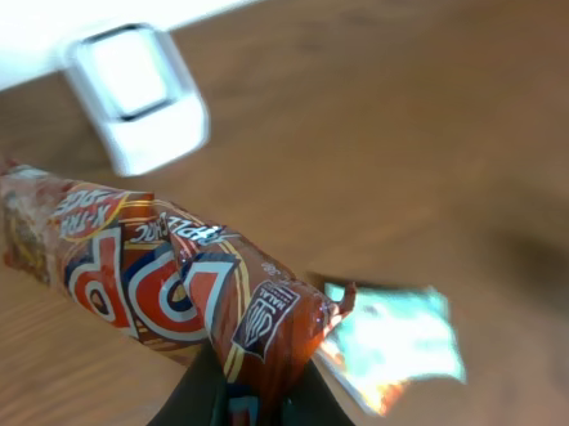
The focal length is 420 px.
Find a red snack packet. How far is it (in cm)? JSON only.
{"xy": [155, 267], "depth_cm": 9.3}
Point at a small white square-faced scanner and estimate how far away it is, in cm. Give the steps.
Pixel: (129, 75)
Edges: (106, 30), (171, 160)
Span in pixels = √((171 − 106)² + (160 − 30)²) = 145 px
Real span ≈ 13.2 cm
Depth = focal length × real span ÷ span in pixels = 420 × 13.2 ÷ 145 = 38.2 cm
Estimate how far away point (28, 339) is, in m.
0.354
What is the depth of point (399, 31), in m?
0.568
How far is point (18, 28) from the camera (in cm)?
38.5
